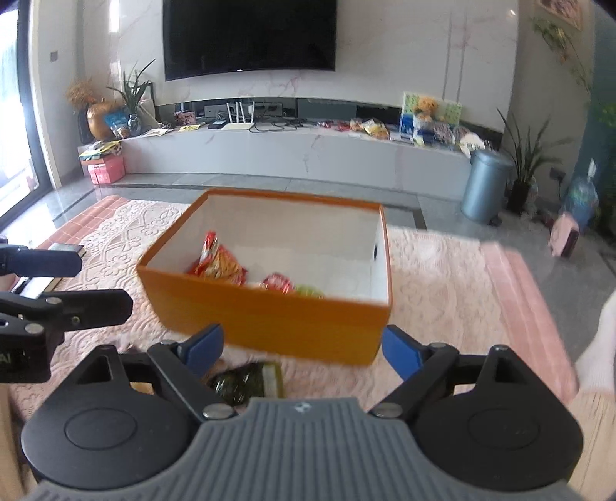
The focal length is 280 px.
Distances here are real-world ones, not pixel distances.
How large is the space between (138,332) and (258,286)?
199 millimetres

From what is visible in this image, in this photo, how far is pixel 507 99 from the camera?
1302 mm

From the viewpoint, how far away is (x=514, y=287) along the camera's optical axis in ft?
1.44

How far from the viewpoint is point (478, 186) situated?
52.36 inches

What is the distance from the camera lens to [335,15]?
3.897 feet

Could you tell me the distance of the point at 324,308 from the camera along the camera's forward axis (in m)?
0.27

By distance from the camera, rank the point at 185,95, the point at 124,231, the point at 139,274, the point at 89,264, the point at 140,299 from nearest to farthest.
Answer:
1. the point at 139,274
2. the point at 140,299
3. the point at 89,264
4. the point at 124,231
5. the point at 185,95

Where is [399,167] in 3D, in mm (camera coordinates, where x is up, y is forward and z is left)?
(535, 1557, -547)

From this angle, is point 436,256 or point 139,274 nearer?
point 139,274

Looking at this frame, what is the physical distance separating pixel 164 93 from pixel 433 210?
2.04 meters

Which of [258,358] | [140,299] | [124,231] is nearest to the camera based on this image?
[258,358]

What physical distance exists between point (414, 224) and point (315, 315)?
1.24m

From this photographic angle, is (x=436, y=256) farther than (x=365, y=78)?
No

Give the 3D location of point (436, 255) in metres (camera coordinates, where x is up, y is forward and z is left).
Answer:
(0.007, 0.508, -0.248)

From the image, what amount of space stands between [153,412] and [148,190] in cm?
197.1

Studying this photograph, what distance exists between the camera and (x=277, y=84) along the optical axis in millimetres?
1605

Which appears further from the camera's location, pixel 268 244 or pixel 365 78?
pixel 365 78

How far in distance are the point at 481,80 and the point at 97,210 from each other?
2.05 meters

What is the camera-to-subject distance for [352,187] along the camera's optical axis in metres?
1.66

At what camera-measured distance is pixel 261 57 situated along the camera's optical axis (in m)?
1.42

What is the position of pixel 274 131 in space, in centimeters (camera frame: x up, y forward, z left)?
(75.5, 158.2, 18.3)

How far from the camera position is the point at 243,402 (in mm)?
276

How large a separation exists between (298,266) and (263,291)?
0.21m
